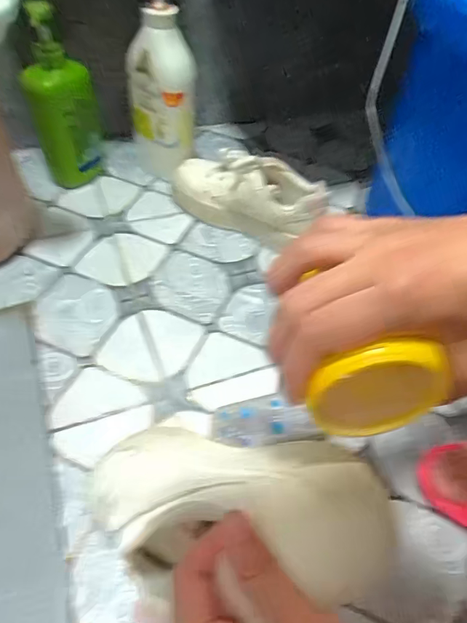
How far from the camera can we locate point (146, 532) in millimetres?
226

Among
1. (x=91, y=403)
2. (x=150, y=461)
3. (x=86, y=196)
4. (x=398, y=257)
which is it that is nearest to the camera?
(x=398, y=257)

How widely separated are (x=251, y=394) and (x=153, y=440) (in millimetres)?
173

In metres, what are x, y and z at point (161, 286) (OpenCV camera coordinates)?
(-0.095, -0.033, 0.584)

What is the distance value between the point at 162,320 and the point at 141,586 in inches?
13.11

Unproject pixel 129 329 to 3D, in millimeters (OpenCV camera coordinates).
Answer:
(-125, 22, 530)

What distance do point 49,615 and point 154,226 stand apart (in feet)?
1.590

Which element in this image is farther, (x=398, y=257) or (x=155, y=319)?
(x=155, y=319)

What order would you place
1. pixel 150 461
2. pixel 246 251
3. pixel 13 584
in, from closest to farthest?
pixel 150 461 → pixel 13 584 → pixel 246 251

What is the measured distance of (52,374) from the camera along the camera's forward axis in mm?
484

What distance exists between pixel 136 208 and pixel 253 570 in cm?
58.8

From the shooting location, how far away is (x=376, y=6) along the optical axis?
1.928ft

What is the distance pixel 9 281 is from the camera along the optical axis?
56.9cm

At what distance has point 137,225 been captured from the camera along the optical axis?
2.156 feet

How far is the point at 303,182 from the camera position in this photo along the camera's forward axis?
612mm

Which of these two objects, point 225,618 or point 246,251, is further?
point 246,251

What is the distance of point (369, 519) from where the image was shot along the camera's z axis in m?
0.213

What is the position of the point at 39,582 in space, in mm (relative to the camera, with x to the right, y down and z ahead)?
(-159, 222, 357)

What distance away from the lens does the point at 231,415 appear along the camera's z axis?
428mm

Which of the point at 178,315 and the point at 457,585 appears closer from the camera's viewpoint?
the point at 457,585

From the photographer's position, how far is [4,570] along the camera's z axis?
1.179ft

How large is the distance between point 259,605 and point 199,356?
1.131 feet

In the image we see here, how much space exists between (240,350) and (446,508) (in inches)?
10.37
